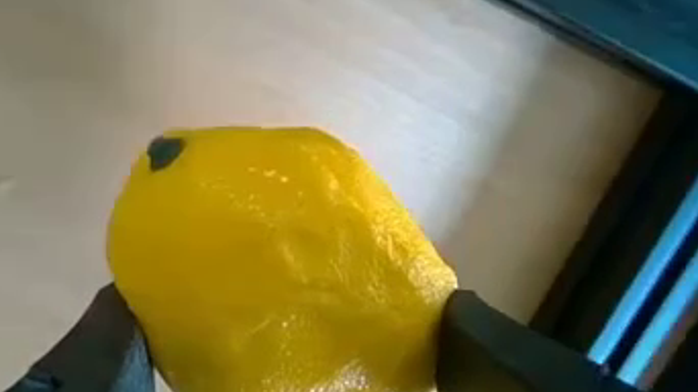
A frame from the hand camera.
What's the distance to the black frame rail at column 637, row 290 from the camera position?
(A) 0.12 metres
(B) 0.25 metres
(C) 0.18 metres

(C)

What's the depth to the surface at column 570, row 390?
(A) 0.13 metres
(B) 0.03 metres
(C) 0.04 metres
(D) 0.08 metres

(D)

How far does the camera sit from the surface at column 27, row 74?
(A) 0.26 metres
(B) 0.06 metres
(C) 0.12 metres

(C)

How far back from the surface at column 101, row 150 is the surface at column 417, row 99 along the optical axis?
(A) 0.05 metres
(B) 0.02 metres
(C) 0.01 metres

(B)

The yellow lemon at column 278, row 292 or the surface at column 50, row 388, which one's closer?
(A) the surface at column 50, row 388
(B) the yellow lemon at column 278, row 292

(A)

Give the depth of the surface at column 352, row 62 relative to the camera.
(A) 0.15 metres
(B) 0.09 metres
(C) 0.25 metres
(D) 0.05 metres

(A)

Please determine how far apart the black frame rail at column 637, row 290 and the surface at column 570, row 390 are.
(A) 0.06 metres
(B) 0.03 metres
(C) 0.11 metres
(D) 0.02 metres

(C)

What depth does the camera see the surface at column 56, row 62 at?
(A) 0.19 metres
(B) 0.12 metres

(B)

